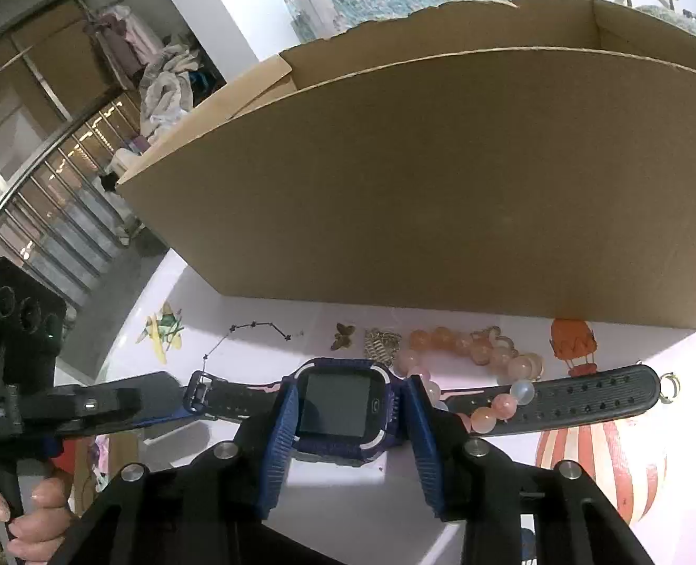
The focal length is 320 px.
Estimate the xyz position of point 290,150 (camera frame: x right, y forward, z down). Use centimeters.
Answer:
(-1.8, 9.6, -4.2)

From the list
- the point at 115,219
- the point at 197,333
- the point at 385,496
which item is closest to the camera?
the point at 385,496

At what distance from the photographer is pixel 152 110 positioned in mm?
1511

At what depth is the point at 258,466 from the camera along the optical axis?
0.210 feet

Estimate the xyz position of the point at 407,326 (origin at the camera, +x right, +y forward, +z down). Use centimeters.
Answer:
(2.7, 14.2, 2.0)

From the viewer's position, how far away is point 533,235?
8.8 cm

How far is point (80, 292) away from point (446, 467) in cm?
262.5

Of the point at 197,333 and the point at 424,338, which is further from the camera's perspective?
the point at 197,333

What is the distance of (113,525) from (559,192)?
136mm

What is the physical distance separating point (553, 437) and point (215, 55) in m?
2.018

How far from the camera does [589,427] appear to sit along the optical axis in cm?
8.2

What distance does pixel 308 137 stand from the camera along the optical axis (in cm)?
8.9

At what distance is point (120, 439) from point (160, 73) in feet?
7.207

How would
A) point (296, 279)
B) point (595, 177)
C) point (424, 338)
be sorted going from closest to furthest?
point (595, 177), point (424, 338), point (296, 279)

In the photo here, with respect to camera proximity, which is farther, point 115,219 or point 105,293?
point 115,219

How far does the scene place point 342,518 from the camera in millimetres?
99

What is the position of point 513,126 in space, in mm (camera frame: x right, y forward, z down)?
(39, 64, -39)

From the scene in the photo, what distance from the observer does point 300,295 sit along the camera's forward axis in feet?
0.575

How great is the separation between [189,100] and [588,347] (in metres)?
2.080

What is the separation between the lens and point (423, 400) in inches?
3.74

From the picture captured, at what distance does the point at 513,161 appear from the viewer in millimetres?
72

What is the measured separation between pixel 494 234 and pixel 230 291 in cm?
16.8

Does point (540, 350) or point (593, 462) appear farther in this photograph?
point (540, 350)
